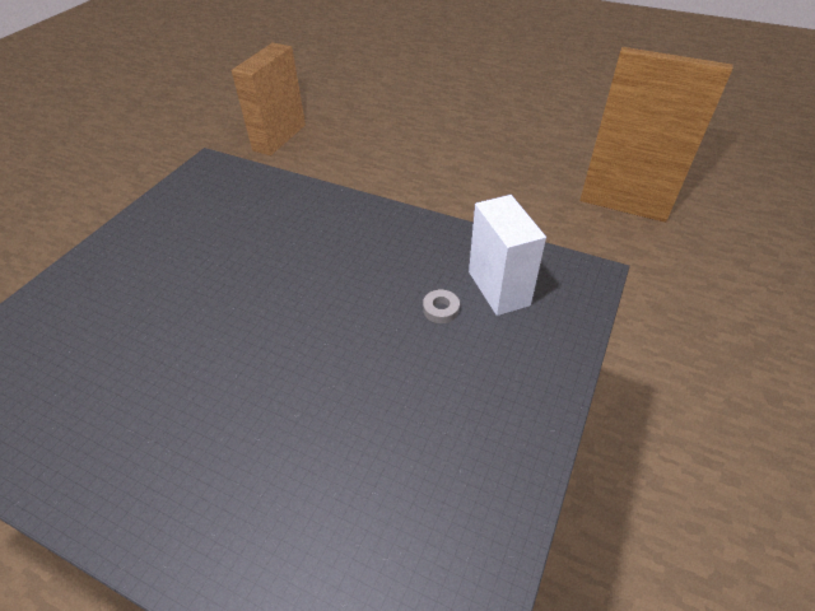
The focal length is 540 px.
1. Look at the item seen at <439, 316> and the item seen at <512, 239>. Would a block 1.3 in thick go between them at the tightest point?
Yes.
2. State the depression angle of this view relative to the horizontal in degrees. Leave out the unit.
48
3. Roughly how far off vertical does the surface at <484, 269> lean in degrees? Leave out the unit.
0
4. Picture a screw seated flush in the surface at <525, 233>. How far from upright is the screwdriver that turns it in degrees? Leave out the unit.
0
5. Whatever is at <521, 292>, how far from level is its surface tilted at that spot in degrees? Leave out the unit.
90
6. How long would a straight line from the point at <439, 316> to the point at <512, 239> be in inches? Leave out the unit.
7.5
